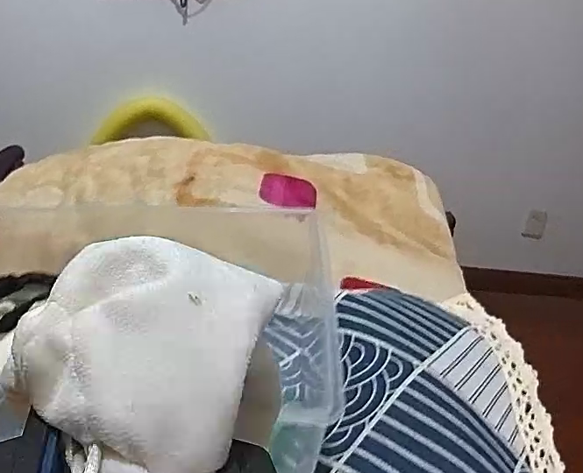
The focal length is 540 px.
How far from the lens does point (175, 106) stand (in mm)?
1507

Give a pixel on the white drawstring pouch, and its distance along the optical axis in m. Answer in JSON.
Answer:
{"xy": [152, 356], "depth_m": 0.091}

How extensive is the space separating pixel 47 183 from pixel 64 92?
86.7cm

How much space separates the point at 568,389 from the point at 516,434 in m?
1.401

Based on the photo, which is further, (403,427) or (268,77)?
(268,77)

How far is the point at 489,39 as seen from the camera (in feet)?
4.836

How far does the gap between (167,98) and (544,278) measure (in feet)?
4.653

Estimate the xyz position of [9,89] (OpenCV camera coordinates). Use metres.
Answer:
(-0.832, -0.468, 1.454)

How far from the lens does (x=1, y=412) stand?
17.2 cm

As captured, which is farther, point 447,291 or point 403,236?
point 403,236

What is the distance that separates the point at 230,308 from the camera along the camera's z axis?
9.8 cm

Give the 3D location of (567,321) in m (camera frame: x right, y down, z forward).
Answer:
(0.992, 0.262, 1.712)

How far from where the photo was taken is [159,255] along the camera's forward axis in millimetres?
105

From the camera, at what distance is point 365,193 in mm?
825

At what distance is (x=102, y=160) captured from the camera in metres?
0.786

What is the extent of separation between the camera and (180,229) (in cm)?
31.3

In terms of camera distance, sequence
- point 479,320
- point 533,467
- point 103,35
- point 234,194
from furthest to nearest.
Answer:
point 103,35, point 234,194, point 479,320, point 533,467

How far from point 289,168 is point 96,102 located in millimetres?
911
